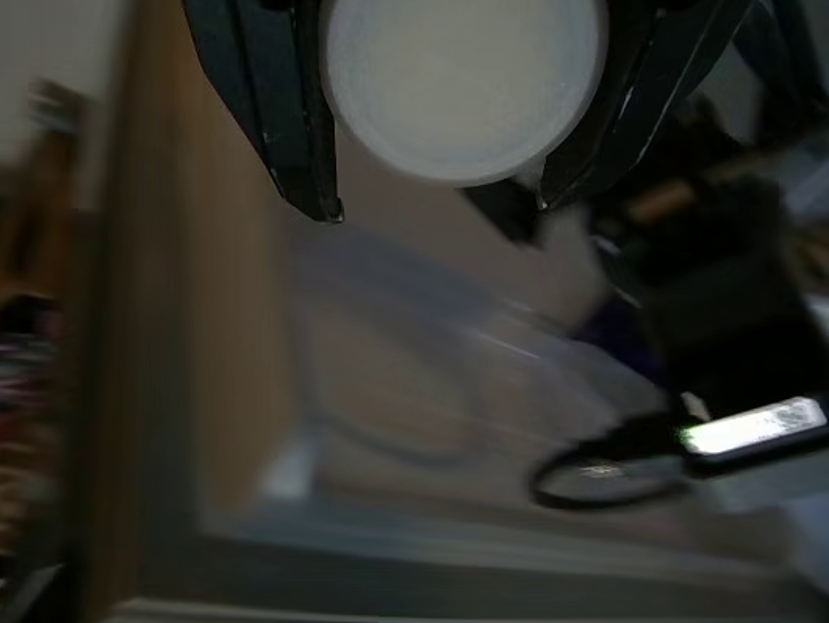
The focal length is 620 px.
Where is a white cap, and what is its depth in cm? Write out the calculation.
Position in the image: (463, 43)
Opposite edges: (322, 9), (602, 68)
Size in the image = √((602 − 322)² + (68 − 9)²) = 286 px
Real size ≈ 3.6 cm
Depth = focal length × real size / size in the image = 620 × 3.6 / 286 = 7.8 cm
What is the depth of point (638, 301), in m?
0.20
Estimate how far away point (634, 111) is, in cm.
8.3
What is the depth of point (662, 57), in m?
0.07
